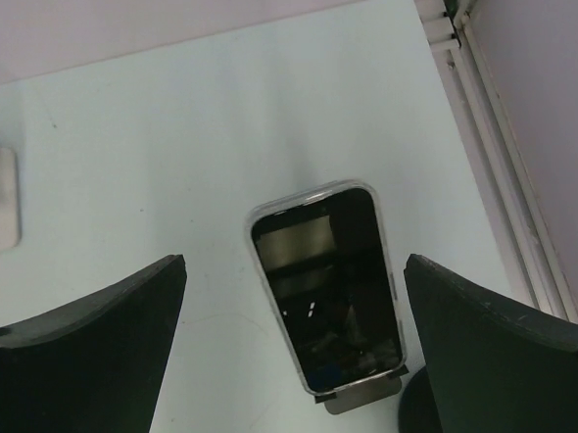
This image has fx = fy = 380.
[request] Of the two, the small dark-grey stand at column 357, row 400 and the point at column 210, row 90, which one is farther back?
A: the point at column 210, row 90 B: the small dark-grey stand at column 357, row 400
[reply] A: the point at column 210, row 90
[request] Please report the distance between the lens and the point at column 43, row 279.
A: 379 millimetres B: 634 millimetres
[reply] A: 379 millimetres
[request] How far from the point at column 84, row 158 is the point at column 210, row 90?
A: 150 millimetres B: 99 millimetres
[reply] A: 150 millimetres
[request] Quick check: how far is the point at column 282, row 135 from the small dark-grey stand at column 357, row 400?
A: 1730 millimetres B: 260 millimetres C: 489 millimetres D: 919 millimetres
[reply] B: 260 millimetres
